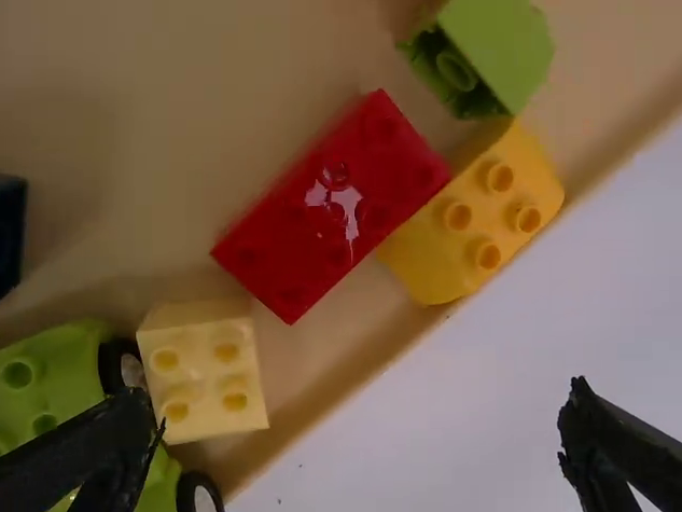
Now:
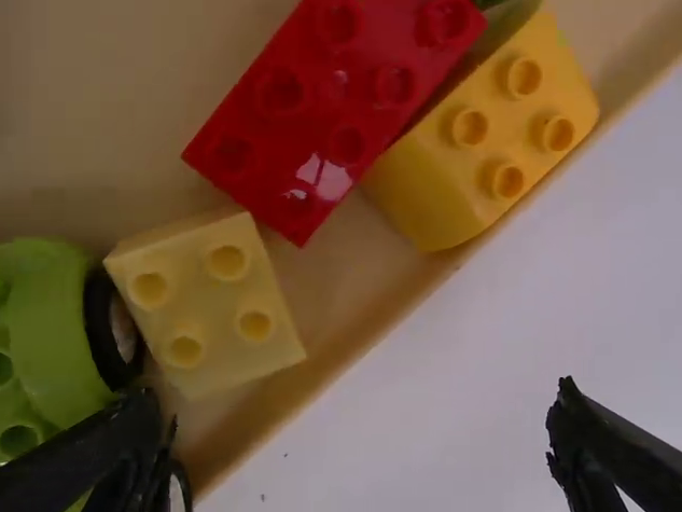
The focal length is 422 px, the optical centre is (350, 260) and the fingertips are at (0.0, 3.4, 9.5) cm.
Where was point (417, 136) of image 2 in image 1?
[417, 220]
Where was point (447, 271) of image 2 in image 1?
[439, 319]
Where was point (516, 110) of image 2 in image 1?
[494, 203]
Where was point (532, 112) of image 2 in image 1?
[507, 203]
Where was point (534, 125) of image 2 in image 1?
[508, 213]
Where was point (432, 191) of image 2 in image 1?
[428, 261]
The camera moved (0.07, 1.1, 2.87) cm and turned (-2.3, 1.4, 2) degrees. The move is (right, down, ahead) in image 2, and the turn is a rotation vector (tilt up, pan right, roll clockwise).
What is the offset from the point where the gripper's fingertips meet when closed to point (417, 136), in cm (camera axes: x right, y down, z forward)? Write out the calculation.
Same point in image 1: (417, 220)
Lens distortion: small
Corrected for the turn = (417, 220) rotated by (2.3, -1.4, -2) degrees = (405, 201)
Disparity in y = 201 − 136 = 65 px
Pixels from centre = 201 − 260 = -59 px
Depth = (focal length × move down − pixels from centre × move ahead) / disparity = (422 × 1.1 − (-59) × 2.87) / 65 = (464.2 − (-169.33)) / 65 = 633.53 / 65 = 9.7 cm
Right of the camera = (x − centre x) × depth / focal length = (417 − 350) × 9.7 / 422 = 1.5 cm
Down from the camera = (y − centre y) × depth / focal length = (136 − 260) × 9.7 / 422 = -2.9 cm
Offset = (right, down, depth) − fingertips = (1.5, -2.9, 9.7) − (0.0, 3.4, 9.5) = (1.5, -6.3, 0.2) cm
Between the fingers? no
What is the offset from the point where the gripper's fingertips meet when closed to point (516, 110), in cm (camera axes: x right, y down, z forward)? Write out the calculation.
Same point in image 1: (494, 203)
Lens distortion: small
Corrected for the turn = (494, 203) rotated by (2.3, -1.4, -2) degrees = (481, 181)
Disparity in y = 181 − 110 = 71 px
Pixels from centre = 181 − 260 = -79 px
Depth = (focal length × move down − pixels from centre × move ahead) / disparity = (422 × 1.1 − (-79) × 2.87) / 71 = (464.2 − (-226.73)) / 71 = 690.93 / 71 = 9.7 cm
Right of the camera = (x − centre x) × depth / focal length = (516 − 350) × 9.7 / 422 = 3.8 cm
Down from the camera = (y − centre y) × depth / focal length = (110 − 260) × 9.7 / 422 = -3.4 cm
Offset = (right, down, depth) − fingertips = (3.8, -3.4, 9.7) − (0.0, 3.4, 9.5) = (3.8, -6.8, 0.2) cm
Between the fingers? no
